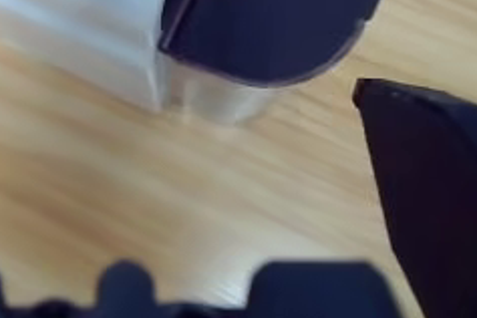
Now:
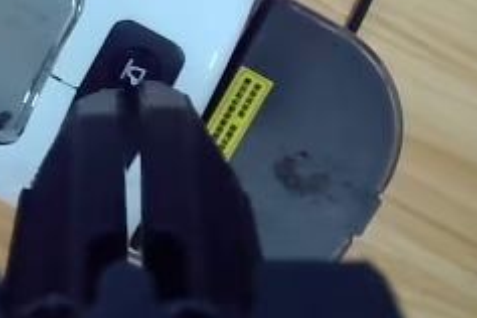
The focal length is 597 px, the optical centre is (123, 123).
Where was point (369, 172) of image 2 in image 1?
out of view
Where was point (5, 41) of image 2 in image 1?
out of view
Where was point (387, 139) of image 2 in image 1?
out of view
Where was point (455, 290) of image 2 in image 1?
out of view
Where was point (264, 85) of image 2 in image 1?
out of view
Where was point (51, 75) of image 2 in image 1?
out of view
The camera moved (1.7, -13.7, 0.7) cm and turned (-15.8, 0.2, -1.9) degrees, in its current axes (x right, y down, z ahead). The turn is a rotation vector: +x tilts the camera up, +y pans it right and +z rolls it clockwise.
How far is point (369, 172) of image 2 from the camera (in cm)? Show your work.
Match in image 1: out of view, so can't triangulate
Depth ≈ 20.0 cm
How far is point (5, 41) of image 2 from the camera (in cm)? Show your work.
Match in image 1: out of view, so can't triangulate
Depth ≈ 14.9 cm
